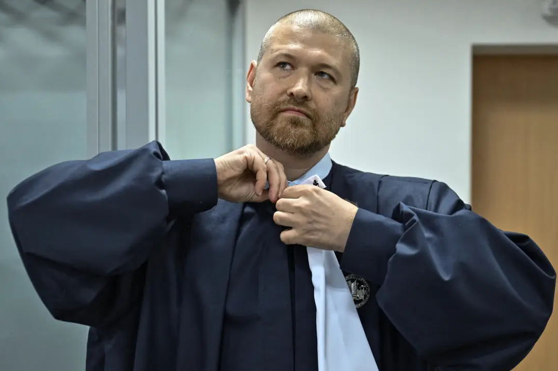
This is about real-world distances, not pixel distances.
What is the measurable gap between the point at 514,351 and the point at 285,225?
1.36 feet

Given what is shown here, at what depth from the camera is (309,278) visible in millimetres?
952

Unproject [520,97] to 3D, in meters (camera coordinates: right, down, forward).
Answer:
(1.20, -0.44, 2.56)

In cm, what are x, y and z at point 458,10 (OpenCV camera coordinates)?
(82, -81, 237)

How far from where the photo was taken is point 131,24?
1446 mm

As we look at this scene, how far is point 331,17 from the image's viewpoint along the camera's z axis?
1.07 meters

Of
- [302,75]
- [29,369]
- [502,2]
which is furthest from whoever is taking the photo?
[502,2]

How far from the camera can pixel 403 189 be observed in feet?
3.37

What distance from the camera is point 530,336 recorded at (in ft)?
2.71

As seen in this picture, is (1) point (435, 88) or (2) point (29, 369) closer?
(2) point (29, 369)

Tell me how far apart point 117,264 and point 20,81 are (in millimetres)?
636

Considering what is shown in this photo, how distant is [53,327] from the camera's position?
4.22 ft

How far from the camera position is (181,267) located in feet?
3.15

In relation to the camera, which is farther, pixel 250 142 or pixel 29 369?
pixel 250 142

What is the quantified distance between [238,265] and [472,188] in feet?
6.36

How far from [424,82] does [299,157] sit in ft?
5.07

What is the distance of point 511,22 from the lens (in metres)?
2.36

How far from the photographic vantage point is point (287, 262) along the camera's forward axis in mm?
964

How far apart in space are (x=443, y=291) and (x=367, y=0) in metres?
1.91

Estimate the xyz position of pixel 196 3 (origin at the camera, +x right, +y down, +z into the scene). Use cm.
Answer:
(-31, -69, 194)

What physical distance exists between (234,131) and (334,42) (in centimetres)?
149

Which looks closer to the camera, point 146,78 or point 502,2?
point 146,78

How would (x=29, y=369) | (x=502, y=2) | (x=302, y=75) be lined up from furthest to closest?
(x=502, y=2) → (x=29, y=369) → (x=302, y=75)
